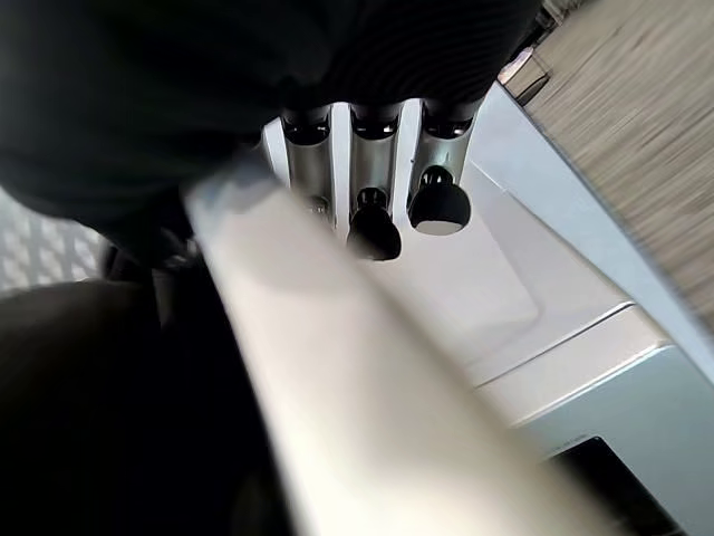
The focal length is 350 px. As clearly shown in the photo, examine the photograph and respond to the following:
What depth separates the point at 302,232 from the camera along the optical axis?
7.2 cm

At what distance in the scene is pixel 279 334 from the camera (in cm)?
6.8

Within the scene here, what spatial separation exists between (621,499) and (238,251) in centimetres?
23.1

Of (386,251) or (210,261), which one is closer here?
(210,261)

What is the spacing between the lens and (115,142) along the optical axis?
0.06 meters

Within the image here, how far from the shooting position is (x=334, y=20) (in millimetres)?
59

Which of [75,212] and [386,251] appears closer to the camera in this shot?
[75,212]

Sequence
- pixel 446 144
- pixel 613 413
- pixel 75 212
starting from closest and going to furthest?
pixel 75 212 → pixel 446 144 → pixel 613 413

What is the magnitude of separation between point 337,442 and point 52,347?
0.347 ft

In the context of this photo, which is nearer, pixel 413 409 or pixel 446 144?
pixel 413 409

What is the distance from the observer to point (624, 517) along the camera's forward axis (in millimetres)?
183

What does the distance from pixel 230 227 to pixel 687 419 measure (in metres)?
0.22

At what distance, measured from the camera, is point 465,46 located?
0.07m

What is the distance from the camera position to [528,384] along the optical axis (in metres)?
0.19

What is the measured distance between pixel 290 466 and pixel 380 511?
26mm

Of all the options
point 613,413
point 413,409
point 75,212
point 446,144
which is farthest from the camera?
point 613,413

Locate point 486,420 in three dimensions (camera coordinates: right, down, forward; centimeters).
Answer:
(2.5, 2.3, 5.9)

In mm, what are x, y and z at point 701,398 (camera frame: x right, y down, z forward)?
(163, 52, 157)

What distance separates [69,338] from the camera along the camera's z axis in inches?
4.52

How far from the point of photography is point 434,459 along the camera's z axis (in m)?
0.06

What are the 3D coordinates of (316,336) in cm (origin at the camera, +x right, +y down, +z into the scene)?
(-0.4, 1.0, 6.4)

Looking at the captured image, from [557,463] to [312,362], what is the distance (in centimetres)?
17.1

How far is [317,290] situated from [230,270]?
1.8 cm
